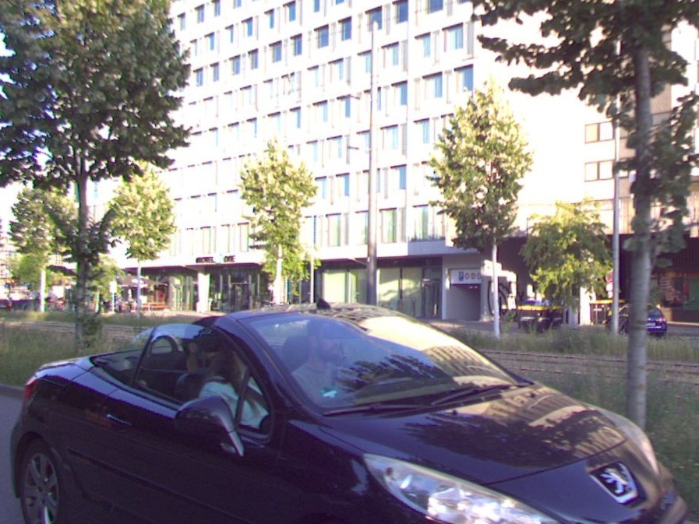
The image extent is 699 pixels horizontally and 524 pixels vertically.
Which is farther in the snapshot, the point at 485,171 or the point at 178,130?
the point at 485,171

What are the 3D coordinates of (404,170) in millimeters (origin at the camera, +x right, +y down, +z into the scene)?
(3875, -5947, 52394)

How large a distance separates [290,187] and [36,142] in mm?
15850

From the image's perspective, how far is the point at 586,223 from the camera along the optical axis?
116 feet

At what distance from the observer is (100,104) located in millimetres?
12038

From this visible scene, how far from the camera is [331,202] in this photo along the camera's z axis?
58433 mm

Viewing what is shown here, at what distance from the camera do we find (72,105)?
41.4ft

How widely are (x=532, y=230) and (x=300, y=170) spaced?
12.2 metres

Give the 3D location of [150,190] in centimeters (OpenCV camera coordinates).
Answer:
(-853, -305, 3566)

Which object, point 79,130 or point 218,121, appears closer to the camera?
point 79,130

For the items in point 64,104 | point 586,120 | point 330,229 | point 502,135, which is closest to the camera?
point 64,104

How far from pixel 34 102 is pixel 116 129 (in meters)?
1.19

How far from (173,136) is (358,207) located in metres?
42.7

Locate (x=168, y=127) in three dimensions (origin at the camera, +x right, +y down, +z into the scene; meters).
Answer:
(-2.93, -2.16, 13.46)

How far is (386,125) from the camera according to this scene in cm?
5418

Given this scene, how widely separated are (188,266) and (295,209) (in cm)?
4627

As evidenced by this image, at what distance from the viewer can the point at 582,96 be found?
6.33 m

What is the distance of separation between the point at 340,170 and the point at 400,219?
7.22m

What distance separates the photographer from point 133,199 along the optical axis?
115 ft

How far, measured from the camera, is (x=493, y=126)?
20555mm

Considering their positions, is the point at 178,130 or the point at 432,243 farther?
the point at 432,243

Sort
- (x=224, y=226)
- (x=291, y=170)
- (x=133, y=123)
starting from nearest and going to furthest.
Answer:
(x=133, y=123) → (x=291, y=170) → (x=224, y=226)

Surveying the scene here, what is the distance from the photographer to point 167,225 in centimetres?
3599
